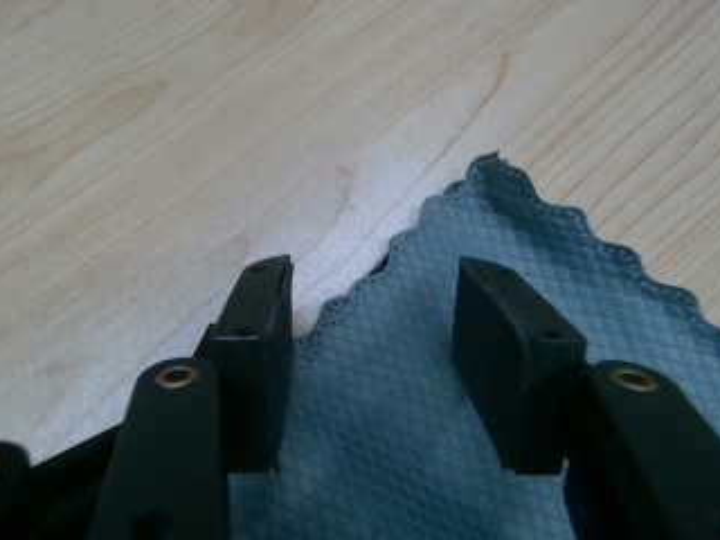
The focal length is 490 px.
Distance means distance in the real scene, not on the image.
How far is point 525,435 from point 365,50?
120 millimetres

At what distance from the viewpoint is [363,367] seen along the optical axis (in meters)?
0.092

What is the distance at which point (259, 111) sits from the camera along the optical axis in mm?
136

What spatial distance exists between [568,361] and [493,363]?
0.041 feet

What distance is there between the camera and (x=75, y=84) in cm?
13.6

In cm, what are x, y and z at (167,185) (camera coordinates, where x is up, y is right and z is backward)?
(2.2, -5.1, -12.4)

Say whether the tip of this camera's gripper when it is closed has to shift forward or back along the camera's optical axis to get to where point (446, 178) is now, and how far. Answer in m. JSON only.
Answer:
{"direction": "forward", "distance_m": 0.018}

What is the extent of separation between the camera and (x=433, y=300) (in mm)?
100

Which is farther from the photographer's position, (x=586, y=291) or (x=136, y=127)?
(x=136, y=127)

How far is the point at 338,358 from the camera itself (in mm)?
93

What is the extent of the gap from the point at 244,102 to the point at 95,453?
0.341 ft

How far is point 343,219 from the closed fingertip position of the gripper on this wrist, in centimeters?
2.3

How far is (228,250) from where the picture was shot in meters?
0.118

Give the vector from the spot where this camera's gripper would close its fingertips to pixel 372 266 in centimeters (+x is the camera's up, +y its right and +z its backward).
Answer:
(0.7, 0.0, -0.2)

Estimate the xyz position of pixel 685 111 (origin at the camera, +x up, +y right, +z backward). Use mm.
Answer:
(46, 93, -146)

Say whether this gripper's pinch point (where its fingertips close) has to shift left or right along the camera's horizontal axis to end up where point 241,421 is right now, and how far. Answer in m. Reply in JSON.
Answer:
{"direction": "left", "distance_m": 0.020}

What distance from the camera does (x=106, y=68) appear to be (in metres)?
0.139

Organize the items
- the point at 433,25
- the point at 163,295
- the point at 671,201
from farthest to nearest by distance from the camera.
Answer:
the point at 433,25 → the point at 671,201 → the point at 163,295

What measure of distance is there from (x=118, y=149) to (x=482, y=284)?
10.3cm

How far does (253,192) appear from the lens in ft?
0.410

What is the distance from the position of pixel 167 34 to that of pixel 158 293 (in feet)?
0.284

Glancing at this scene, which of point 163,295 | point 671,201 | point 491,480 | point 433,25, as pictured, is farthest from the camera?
point 433,25

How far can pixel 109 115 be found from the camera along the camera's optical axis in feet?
0.433

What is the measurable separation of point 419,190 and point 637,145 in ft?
0.208

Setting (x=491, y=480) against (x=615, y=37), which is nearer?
(x=491, y=480)

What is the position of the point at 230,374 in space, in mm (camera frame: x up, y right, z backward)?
(-15, -19, -70)

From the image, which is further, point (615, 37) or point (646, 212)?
point (615, 37)
